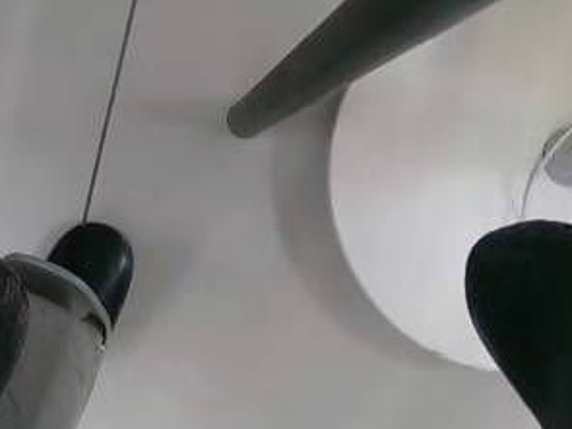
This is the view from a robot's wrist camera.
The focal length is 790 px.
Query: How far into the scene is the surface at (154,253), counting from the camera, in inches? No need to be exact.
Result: 25 in.
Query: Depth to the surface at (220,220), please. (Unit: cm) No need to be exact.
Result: 64 cm.
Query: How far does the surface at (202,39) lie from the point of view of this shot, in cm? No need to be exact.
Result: 64 cm.
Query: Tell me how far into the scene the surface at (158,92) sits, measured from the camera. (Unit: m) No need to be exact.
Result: 0.63 m.
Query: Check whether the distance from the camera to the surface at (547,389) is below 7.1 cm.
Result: No.
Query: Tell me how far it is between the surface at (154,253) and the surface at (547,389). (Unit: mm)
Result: 554 mm.
